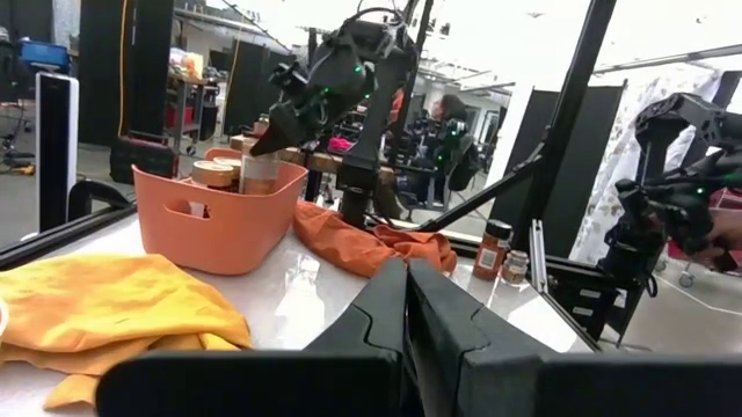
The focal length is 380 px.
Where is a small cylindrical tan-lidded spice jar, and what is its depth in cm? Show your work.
Position in the image: (259, 177)
Opposite edges: (242, 168), (278, 172)
Apparent size = √((278 − 242)² + (172 − 168)²) = 36 px
True size ≈ 5.5 cm
Distance from the camera = focal length × true size ÷ apparent size = 380 × 5.5 ÷ 36 = 58.1 cm
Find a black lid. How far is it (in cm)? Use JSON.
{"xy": [499, 229], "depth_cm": 67.0}
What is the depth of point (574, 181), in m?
3.020
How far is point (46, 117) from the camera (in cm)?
188.1
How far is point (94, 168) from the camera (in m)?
3.467
